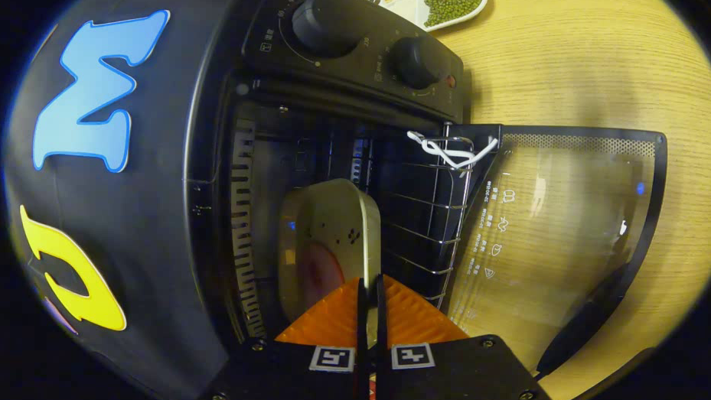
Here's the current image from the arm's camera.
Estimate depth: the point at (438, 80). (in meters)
It's 0.123 m away.
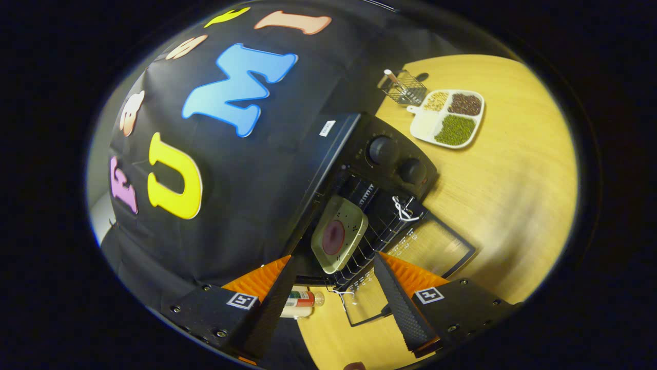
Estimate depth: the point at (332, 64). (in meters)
It's 0.343 m away.
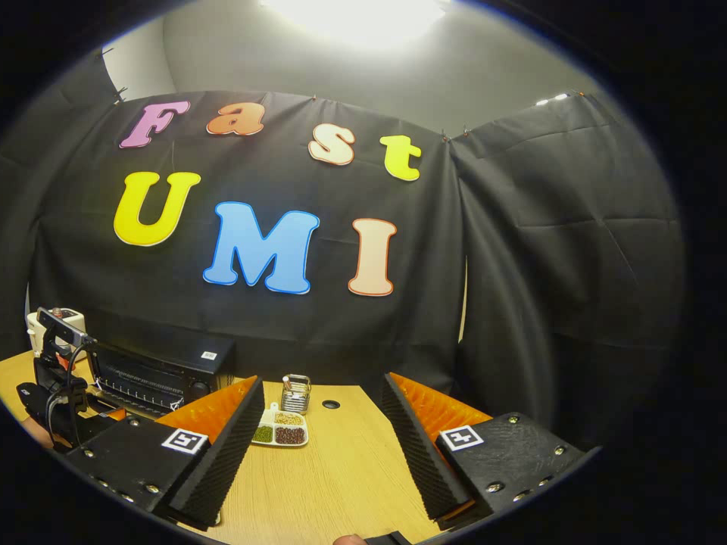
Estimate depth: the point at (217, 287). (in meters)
It's 0.612 m away.
